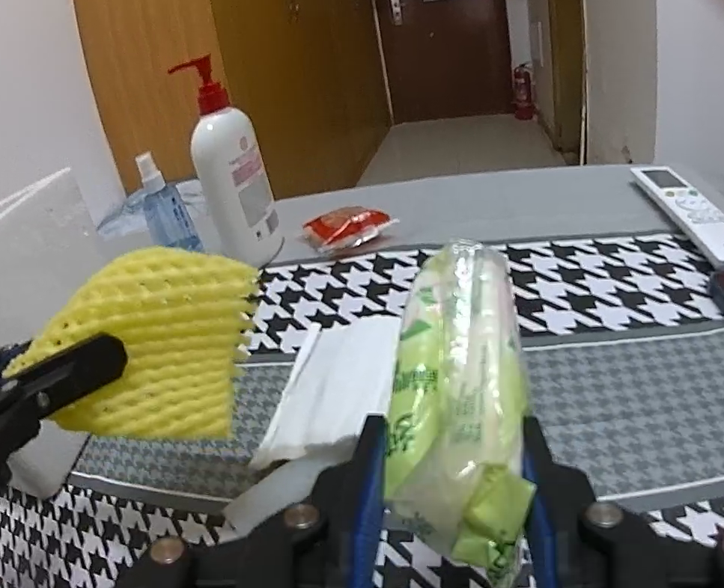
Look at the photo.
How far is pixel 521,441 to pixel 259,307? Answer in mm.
The distance is about 298 millimetres.

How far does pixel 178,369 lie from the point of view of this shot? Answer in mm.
I'd say 165 millimetres.

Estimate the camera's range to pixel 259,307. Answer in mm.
I'd estimate 367 millimetres.

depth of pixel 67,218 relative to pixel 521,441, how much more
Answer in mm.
Roughly 189 millimetres.

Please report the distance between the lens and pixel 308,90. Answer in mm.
2004 millimetres, roughly.

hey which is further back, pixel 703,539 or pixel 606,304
Pixel 606,304 is the more distant one.

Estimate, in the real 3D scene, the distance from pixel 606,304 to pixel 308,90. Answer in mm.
Looks like 2025 millimetres.

